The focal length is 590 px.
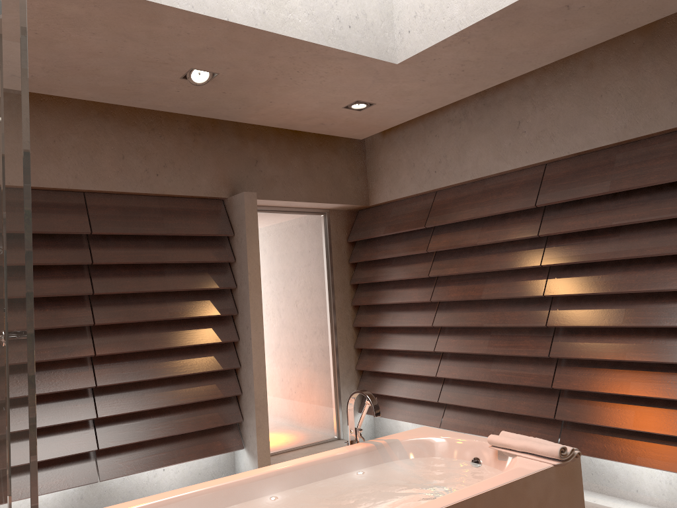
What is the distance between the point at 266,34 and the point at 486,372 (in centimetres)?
263

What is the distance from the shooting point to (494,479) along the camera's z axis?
2175mm

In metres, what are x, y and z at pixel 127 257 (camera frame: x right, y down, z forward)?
(-1.37, 0.02, 3.79)

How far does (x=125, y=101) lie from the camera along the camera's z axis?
3.62m

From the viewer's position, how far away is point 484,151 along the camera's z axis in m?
4.13

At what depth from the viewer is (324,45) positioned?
3.00 meters

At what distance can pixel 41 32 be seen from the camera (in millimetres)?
2675

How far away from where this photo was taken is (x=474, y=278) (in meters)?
4.22

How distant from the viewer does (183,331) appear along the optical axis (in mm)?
4005

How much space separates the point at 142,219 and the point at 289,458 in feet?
6.99

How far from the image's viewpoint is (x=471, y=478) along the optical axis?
2.48 metres

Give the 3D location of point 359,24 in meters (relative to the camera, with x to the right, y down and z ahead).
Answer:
(0.12, -1.24, 3.16)

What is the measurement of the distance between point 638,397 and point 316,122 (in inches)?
108

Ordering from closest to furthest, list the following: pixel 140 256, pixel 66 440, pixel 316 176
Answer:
pixel 66 440, pixel 140 256, pixel 316 176

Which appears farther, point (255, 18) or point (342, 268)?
point (342, 268)

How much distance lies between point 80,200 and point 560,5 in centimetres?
299

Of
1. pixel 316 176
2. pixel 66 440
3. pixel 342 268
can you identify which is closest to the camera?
pixel 66 440

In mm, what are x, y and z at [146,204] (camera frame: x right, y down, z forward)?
(-1314, -341, 4011)

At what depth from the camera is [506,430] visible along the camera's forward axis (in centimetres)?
394

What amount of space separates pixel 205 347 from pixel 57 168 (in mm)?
1522

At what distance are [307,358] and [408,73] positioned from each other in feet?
8.34

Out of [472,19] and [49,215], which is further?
[49,215]
